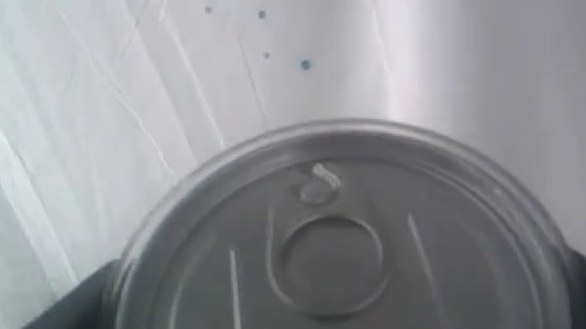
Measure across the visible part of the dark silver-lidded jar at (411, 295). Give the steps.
True span ≈ 7.2 cm
Endpoints: (108, 295), (578, 295)
Span in the image = 578 - 108 = 470 px
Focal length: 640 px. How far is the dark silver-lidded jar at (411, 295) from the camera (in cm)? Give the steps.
Distance = focal length × true span / span in the image = 640 × 7.2 / 470 = 9.8 cm
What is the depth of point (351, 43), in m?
0.56
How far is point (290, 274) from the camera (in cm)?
10.9
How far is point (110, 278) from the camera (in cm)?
10.0
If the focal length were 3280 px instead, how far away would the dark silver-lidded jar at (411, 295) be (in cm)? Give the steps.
Distance = focal length × true span / span in the image = 3280 × 7.2 / 470 = 50.2 cm
